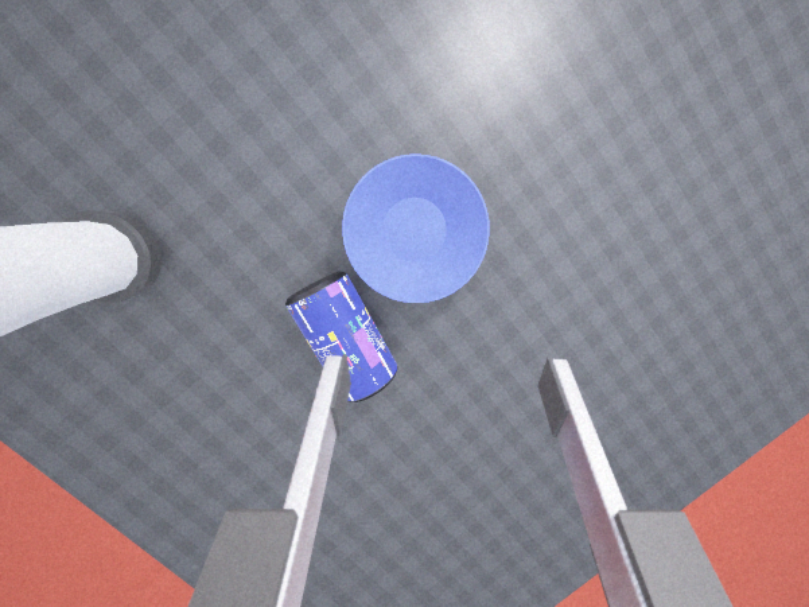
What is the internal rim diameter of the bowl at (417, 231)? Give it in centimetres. 14.0 cm
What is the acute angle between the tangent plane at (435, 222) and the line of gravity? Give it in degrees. 90°
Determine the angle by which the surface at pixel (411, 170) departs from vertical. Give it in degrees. 46°
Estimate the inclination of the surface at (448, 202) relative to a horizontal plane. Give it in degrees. 41°
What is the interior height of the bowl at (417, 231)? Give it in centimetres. 3.4 cm
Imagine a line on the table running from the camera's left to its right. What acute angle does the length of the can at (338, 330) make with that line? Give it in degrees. 63°
